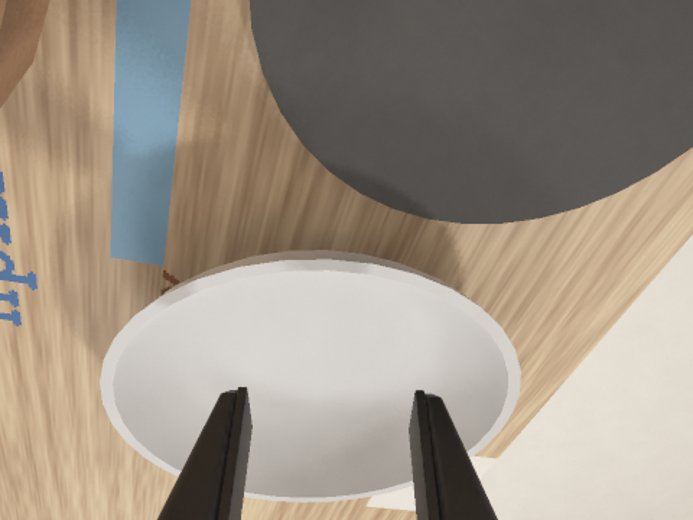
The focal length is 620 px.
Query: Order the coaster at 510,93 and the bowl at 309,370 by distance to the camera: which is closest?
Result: The coaster.
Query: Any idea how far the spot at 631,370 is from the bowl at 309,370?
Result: 64.7 inches.
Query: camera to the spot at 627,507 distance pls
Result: 85.7 inches.
